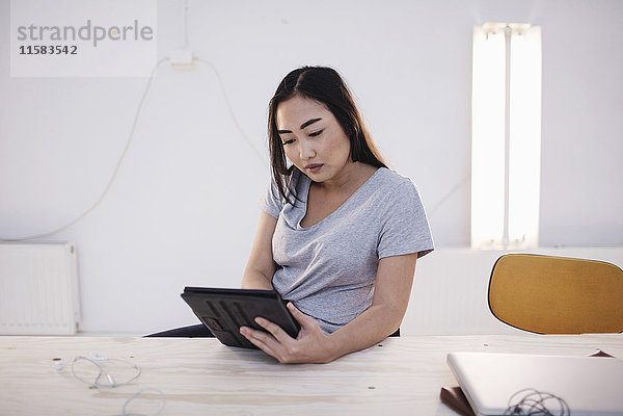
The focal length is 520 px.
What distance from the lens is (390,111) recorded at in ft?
8.68

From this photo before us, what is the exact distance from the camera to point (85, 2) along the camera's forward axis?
2562 mm

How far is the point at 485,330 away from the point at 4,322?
242 centimetres

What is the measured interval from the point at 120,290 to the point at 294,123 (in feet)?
6.13

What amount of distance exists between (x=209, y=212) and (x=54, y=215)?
0.80m

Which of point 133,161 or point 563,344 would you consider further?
point 133,161

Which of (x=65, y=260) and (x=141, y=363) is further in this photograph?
(x=65, y=260)

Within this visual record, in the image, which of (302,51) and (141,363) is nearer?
(141,363)

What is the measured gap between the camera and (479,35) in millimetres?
2467

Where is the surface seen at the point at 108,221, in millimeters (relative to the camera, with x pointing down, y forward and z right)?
(67, 2688, -1048)

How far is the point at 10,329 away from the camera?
104 inches

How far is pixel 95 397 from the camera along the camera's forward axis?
0.83 metres

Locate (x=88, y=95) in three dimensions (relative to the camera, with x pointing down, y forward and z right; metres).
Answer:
(-0.57, 2.63, -1.12)

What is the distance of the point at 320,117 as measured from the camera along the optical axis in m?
1.23

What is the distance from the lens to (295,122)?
123 centimetres

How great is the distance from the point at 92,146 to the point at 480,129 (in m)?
1.92

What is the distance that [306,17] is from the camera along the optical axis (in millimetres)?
2594

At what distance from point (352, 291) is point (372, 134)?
1.51 meters

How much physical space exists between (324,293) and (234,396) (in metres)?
0.48

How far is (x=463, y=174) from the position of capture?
8.72 feet

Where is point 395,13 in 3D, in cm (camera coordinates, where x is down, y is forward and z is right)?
(-97, 260, 42)
